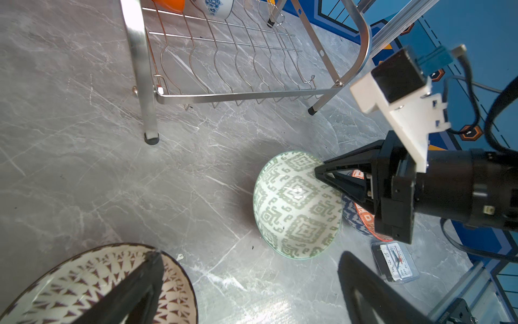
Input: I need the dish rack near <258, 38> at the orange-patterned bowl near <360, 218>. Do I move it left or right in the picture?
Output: right
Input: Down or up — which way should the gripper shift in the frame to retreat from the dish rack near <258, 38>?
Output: down
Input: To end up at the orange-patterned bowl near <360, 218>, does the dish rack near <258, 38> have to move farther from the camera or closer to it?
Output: closer
